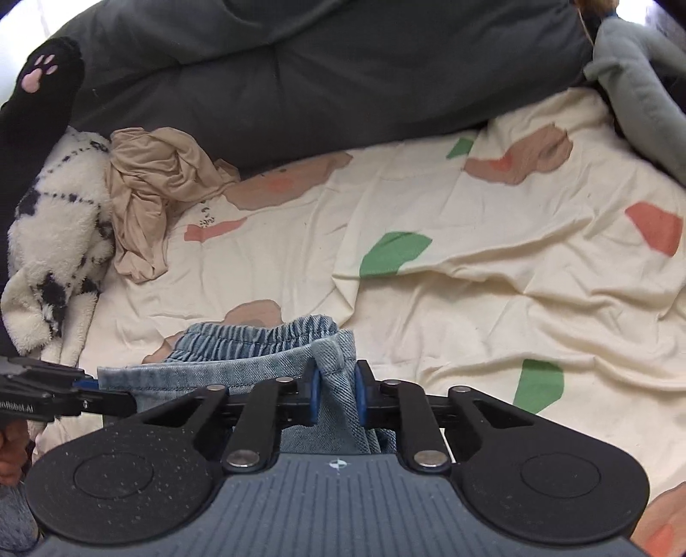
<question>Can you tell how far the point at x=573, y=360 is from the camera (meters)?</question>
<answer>roughly 0.199 meters</answer>
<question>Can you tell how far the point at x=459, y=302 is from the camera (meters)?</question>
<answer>roughly 0.262 meters</answer>
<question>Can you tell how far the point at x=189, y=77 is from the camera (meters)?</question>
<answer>roughly 0.402 meters</answer>
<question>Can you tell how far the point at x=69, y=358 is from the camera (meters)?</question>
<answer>roughly 0.321 meters</answer>
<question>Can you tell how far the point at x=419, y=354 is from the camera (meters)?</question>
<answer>roughly 0.247 meters</answer>
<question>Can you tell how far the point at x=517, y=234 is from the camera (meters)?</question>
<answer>roughly 0.265 meters</answer>
